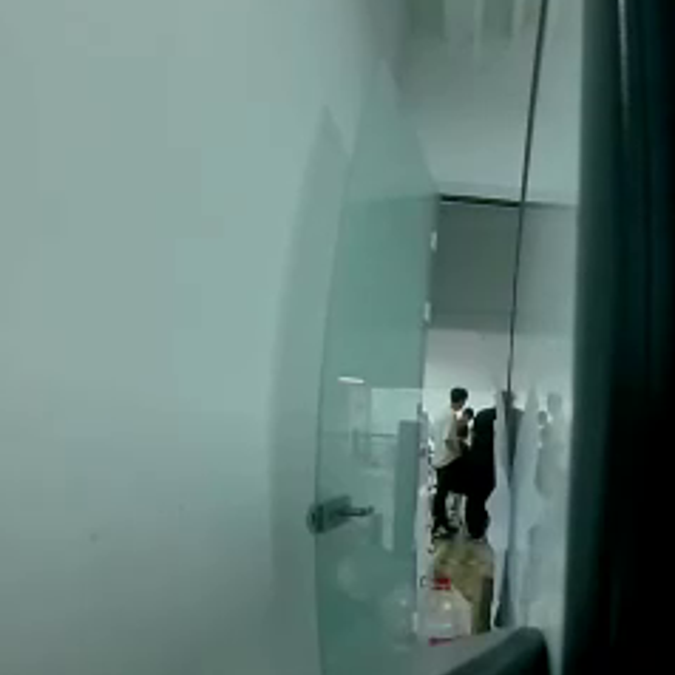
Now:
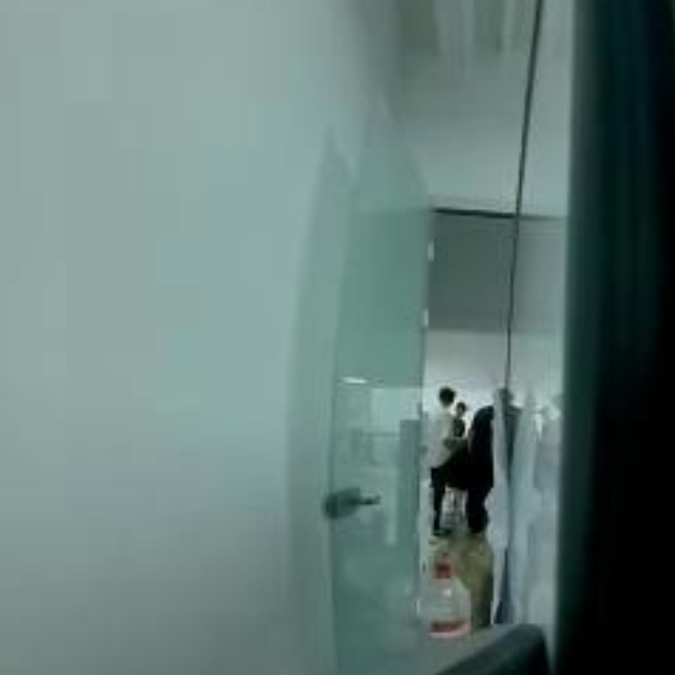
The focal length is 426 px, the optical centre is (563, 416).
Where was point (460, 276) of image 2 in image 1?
[463, 273]
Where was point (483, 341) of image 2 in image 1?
[485, 341]
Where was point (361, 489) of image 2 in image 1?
[352, 497]
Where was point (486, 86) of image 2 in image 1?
[494, 71]
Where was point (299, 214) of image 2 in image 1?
[289, 188]
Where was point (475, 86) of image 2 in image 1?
[482, 71]
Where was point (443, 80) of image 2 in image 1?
[450, 64]
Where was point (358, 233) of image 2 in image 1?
[353, 208]
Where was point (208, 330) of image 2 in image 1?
[175, 308]
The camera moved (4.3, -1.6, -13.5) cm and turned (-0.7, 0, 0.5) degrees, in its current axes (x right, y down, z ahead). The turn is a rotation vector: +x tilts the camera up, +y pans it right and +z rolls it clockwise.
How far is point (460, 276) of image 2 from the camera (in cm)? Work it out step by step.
Match in image 1: (463, 273)
Lens distortion: small
With the camera's turn undone = (463, 273) rotated by (0.7, 0, -0.5) degrees = (461, 268)
Shift in y = 268 - 276 = -8 px, too small to triangulate
Depth ≈ 207.8 cm
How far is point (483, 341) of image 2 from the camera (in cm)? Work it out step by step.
Match in image 1: (485, 341)
Lens distortion: small
With the camera's turn undone = (485, 341) rotated by (0.7, 0, -0.5) degrees = (484, 336)
Shift in y = 336 - 341 = -5 px, too small to triangulate
Depth ≈ 211.0 cm
